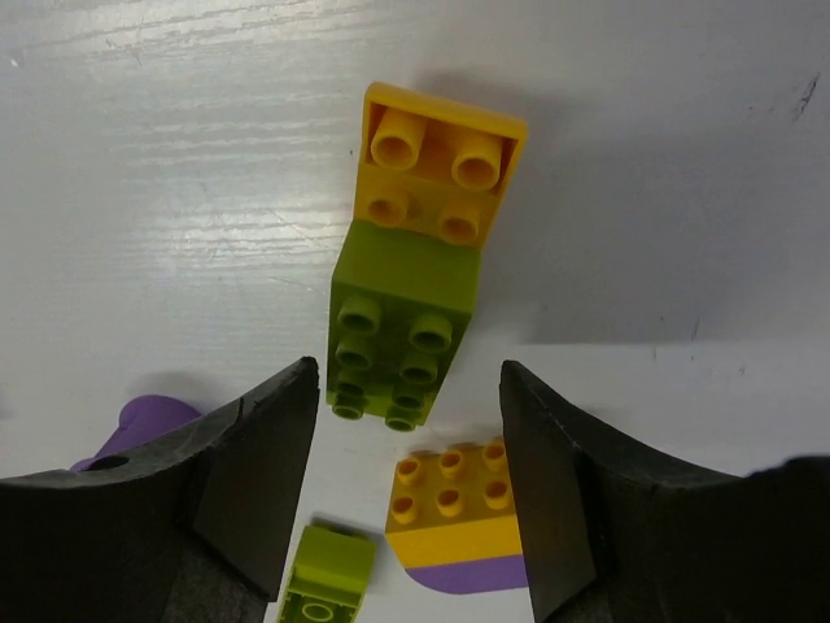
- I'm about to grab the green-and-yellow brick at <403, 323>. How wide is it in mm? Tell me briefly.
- In reality, the green-and-yellow brick at <403, 323> is 31 millimeters wide.
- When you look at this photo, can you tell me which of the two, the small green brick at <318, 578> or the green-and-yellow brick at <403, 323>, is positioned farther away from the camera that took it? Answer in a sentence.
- Seen from the camera, of the small green brick at <318, 578> and the green-and-yellow brick at <403, 323> the further one is the small green brick.
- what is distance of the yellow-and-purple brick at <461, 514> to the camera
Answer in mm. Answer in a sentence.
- From the viewpoint of this photo, the yellow-and-purple brick at <461, 514> is 163 millimeters away.
